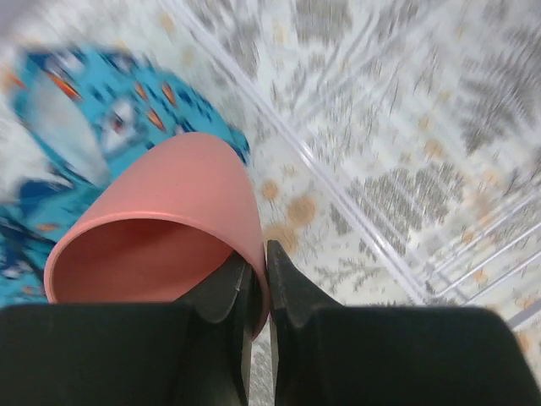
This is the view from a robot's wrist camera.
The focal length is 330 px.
The spot at [369, 63] sits 325 mm from the camera.
The depth of the spot at [424, 156] exceeds that of the spot at [224, 341] by 264 mm.
The spot at [187, 79] appears at a camera distance of 350 mm.
Straight-line distance, the spot at [369, 63] to the spot at [224, 341]: 331 mm.
The distance from the camera to the spot at [125, 345] is 31 mm.
The distance of the spot at [187, 79] from the spot at [125, 345] is about 358 mm.
